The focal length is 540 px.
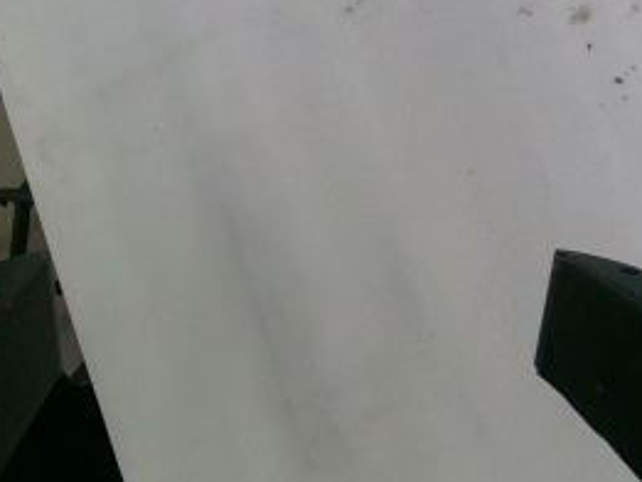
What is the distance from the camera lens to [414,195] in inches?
6.77

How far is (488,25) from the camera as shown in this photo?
172mm

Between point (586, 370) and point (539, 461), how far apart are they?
94 millimetres

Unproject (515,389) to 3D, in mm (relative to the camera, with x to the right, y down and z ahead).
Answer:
(58, 45, 171)

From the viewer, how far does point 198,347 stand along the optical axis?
171 mm

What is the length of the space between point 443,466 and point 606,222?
3.48 inches

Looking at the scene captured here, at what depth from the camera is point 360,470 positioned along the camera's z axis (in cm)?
17.1

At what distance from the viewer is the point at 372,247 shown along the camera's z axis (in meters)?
0.172

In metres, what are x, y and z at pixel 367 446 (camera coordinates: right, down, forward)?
(0.014, 0.064, 0.171)

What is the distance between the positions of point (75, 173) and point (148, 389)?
77 millimetres

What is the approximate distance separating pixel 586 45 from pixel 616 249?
62mm

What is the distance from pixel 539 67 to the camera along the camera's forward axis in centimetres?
17.2

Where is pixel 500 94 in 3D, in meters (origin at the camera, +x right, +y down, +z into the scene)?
(0.054, -0.045, 0.172)

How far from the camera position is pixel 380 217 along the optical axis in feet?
0.564

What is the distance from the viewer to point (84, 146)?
0.173m

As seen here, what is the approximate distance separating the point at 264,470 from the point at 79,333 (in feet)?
0.249

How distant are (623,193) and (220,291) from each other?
0.413 ft

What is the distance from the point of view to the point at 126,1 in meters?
0.174
